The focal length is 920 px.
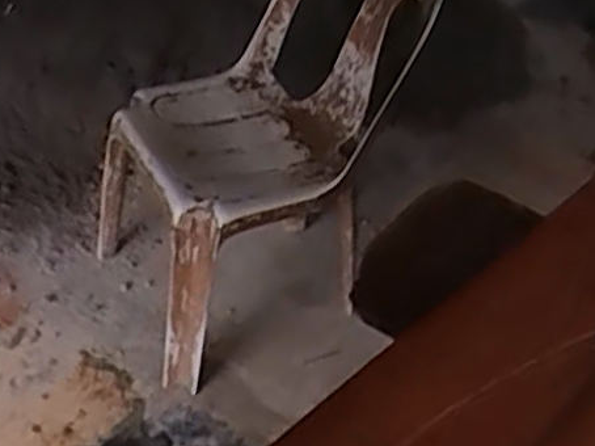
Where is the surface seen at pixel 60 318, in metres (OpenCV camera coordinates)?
(-0.449, 0.180, 1.730)

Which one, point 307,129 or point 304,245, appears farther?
point 304,245

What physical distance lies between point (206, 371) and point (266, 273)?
423 mm

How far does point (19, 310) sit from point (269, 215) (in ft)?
1.85

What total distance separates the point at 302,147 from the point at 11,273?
635mm

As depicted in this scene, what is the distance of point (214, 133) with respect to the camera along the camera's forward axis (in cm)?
161.2

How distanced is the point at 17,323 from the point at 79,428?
256 mm

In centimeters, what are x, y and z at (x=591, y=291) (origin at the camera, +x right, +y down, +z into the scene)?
(20.0, 4.7, 63.3)

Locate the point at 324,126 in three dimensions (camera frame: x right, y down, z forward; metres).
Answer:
(0.048, -0.174, 1.650)

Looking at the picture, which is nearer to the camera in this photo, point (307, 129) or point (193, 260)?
point (193, 260)

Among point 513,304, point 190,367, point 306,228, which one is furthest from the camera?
point 306,228

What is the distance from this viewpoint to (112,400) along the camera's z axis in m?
1.62

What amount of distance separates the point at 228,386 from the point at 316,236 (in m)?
0.40

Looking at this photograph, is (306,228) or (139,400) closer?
(139,400)

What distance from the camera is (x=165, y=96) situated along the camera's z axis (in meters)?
1.63

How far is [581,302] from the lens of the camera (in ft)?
2.05

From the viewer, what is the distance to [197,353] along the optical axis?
1597mm

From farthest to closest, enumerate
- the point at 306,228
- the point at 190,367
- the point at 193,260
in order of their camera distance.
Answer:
1. the point at 306,228
2. the point at 190,367
3. the point at 193,260

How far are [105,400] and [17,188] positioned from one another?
0.58 meters

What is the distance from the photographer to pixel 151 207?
2008 millimetres

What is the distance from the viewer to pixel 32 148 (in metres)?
1.97

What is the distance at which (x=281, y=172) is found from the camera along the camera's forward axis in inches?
60.85

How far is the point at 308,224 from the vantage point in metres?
1.91
